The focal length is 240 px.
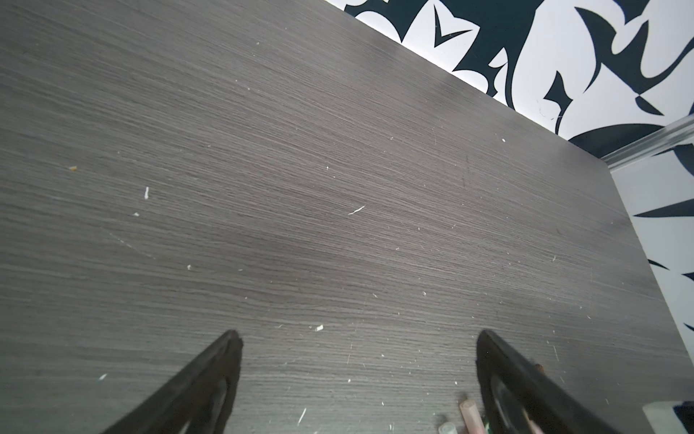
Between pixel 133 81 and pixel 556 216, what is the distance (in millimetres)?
622

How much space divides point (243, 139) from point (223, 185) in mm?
53

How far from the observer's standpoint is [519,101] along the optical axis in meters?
0.552

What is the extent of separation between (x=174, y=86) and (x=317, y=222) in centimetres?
19.0

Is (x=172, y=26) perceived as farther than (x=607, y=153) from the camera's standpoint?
No

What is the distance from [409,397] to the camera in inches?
8.68

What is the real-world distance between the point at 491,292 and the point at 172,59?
0.437 m

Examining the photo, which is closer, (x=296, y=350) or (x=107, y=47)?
(x=296, y=350)

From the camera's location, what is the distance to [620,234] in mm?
514

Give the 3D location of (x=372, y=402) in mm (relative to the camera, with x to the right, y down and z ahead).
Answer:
(14, 156, 207)

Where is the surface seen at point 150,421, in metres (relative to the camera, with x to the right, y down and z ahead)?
(-0.047, 0.046, 0.056)

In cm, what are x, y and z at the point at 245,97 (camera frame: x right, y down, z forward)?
(-12.3, -11.4, 27.0)

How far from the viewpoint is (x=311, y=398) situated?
19.1 cm

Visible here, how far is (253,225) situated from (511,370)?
20.8 cm

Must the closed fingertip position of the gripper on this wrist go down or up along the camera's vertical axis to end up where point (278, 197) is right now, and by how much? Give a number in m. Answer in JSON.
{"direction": "up", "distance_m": 0.060}

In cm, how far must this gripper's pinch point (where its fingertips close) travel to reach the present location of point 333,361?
13.5

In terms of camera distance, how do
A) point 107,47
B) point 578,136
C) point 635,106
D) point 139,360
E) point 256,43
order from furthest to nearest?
point 578,136 > point 635,106 > point 256,43 > point 107,47 > point 139,360

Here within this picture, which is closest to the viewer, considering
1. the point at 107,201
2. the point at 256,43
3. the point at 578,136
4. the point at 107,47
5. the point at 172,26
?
the point at 107,201

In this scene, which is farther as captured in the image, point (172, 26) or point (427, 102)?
point (427, 102)

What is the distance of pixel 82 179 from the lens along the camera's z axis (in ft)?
0.607

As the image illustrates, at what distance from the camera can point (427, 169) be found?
1.128ft

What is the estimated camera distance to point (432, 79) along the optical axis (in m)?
0.443

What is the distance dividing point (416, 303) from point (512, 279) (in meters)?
0.164

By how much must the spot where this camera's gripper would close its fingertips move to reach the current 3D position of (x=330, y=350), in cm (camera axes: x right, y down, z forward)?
(-2.1, 6.5, 11.5)

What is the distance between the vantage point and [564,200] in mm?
472

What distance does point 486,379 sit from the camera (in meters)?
0.087

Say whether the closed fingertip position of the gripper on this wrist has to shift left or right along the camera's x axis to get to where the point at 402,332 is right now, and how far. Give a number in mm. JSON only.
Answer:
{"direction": "right", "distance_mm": 47}
